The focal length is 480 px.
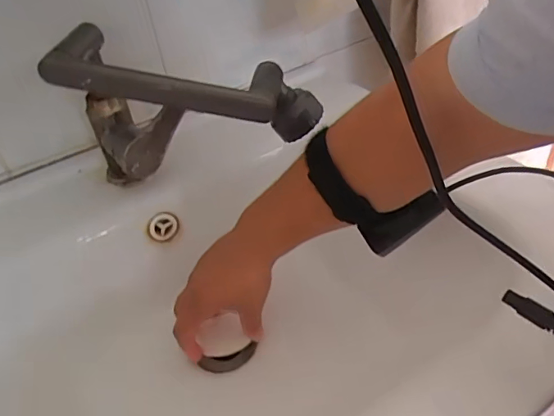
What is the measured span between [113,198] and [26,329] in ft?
0.497

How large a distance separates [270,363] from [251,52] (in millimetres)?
370

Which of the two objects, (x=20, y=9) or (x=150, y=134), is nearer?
(x=150, y=134)

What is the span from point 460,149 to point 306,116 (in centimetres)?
15.8

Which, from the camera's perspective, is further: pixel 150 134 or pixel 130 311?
pixel 130 311

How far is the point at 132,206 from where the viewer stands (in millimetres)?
490

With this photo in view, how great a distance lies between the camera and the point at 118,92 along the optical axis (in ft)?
1.294

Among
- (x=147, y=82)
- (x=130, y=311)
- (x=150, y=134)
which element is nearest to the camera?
(x=147, y=82)

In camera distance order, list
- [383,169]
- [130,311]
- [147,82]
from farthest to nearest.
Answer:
1. [130,311]
2. [147,82]
3. [383,169]

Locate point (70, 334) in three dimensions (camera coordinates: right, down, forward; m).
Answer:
(-0.205, 0.126, 0.474)

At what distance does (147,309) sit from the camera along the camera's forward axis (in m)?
0.495

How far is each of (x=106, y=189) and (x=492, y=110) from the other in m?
0.385

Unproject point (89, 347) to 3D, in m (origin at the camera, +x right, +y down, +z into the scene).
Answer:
(-0.188, 0.140, 0.476)

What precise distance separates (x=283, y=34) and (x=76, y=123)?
27.6 centimetres

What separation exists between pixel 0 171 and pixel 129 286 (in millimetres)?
187

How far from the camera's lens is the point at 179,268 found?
512 mm

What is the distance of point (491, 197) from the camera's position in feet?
1.368

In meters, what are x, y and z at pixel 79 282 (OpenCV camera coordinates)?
(-0.199, 0.075, 0.479)

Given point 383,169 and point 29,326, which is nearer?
point 383,169

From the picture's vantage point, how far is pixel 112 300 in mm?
486

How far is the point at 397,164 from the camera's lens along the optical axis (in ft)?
1.139

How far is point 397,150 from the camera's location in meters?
0.344

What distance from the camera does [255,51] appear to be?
594 mm
